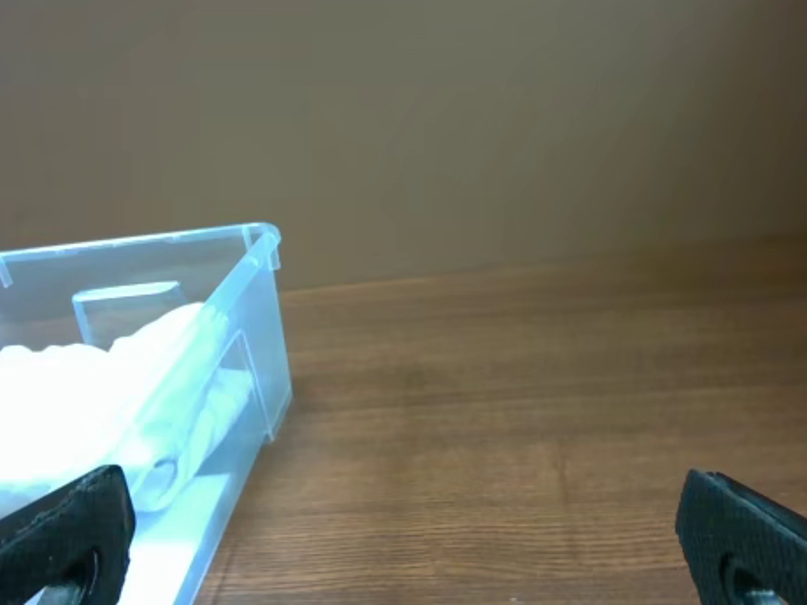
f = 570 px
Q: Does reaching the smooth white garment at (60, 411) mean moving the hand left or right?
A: left
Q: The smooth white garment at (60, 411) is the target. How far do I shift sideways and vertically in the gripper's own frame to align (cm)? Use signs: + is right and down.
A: [-21.5, 13.6]
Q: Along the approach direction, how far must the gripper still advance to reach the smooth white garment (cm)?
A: 20.2
